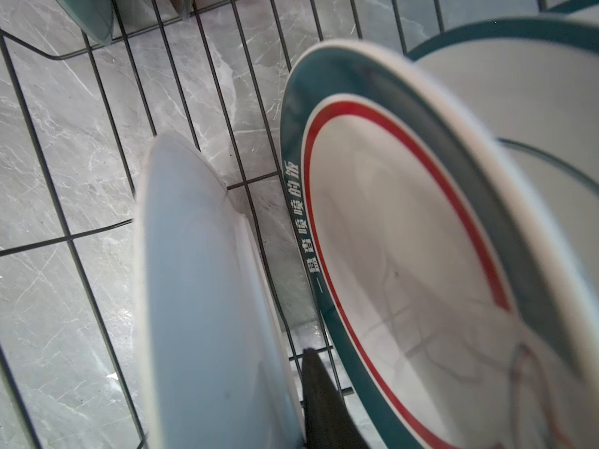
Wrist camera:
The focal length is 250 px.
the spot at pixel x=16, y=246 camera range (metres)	0.190
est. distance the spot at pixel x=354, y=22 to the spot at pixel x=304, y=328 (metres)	0.234
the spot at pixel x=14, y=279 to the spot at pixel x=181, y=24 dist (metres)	0.245
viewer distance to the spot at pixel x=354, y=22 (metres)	0.196
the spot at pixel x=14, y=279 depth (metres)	0.193
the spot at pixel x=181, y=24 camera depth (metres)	0.182
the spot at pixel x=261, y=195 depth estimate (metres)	0.204
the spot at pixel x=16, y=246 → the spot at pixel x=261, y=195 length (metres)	0.214
